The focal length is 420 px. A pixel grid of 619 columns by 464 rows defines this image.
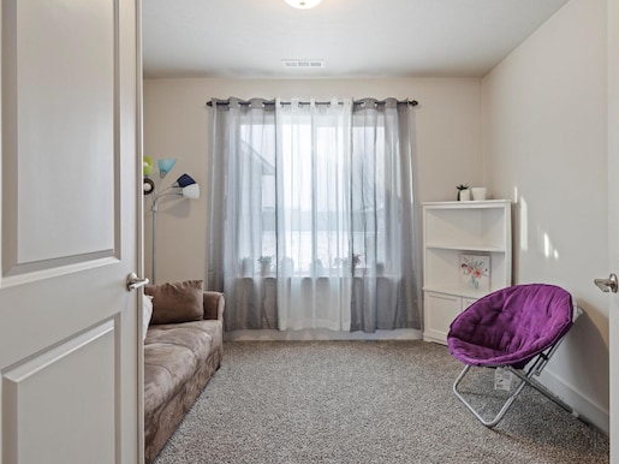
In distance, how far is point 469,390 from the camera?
2755 mm

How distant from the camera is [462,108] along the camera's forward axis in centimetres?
399

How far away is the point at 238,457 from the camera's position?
2048 mm

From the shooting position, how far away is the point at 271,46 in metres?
3.27

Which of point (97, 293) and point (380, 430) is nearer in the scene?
point (97, 293)

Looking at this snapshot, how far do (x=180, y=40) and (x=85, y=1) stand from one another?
2242mm

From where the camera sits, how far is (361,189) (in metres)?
3.91

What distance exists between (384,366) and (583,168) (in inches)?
76.9

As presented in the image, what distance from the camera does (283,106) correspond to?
399 centimetres

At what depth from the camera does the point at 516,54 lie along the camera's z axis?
3.25 meters

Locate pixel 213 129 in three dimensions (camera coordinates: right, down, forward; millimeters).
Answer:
(-900, -969, 4014)

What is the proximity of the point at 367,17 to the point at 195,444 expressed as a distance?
8.98ft

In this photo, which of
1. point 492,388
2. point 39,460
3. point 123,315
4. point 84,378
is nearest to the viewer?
point 39,460

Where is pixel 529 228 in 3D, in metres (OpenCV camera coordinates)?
(1.64, -0.02, 3.07)

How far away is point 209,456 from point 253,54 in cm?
287

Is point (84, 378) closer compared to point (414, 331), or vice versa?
point (84, 378)

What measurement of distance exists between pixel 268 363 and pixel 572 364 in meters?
2.14

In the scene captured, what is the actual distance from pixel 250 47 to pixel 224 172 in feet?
3.81

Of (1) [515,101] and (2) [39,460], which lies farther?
(1) [515,101]

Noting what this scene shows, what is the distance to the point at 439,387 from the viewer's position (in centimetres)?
281

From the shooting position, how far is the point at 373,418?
2.41 meters

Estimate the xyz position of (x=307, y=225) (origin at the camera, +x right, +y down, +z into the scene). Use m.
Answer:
(-0.02, -0.06, 3.97)

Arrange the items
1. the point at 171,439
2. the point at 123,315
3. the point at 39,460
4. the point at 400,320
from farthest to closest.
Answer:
1. the point at 400,320
2. the point at 171,439
3. the point at 123,315
4. the point at 39,460
